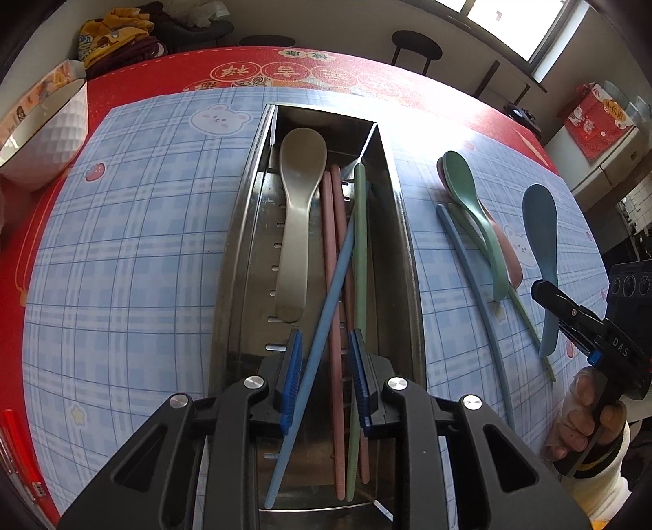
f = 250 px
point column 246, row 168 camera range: 129 mm
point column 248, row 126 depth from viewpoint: 202 mm
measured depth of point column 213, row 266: 144 mm
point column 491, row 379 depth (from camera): 151 mm
